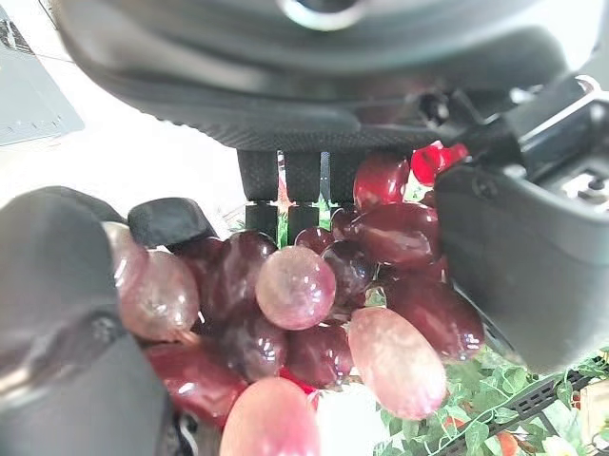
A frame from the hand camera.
Query: Estimate the distance from the camera to the spot at pixel (166, 213).
Result: 7.5 centimetres
Query: Find the distance between the spot at pixel (464, 264) and the camera.
Result: 6.2 centimetres
Query: Could you work out the distance between the spot at pixel (419, 253) and the spot at pixel (352, 143)?
Result: 3.0 centimetres
Query: For this image, determine the depth of the spot at pixel (419, 253).
Result: 6.7 centimetres
Query: Find the depth of the spot at pixel (352, 143).
Result: 6.6 centimetres
Query: Guess how far the spot at pixel (387, 365) is from the lens.
Result: 7.5 centimetres
Query: Estimate depth: the spot at pixel (49, 334).
Result: 4.8 centimetres
